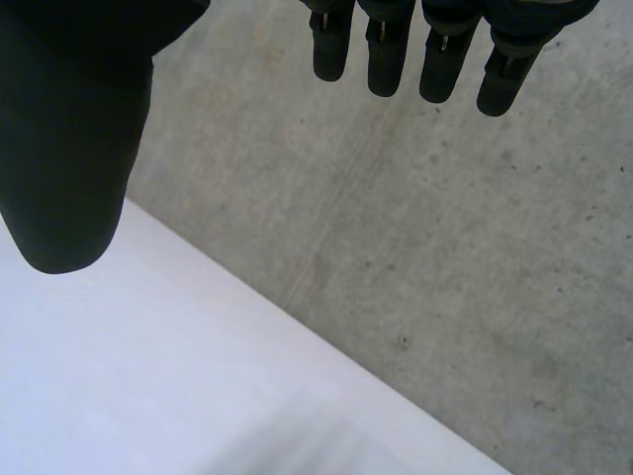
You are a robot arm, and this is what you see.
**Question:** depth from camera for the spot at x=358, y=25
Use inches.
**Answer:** 26.9

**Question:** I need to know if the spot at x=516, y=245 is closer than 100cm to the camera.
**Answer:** yep

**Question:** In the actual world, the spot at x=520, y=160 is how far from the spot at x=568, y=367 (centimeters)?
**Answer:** 30.0

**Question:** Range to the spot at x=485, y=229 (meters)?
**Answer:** 0.588

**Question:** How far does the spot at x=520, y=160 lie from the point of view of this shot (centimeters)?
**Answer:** 57.3

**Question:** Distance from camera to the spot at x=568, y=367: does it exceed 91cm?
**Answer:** nope

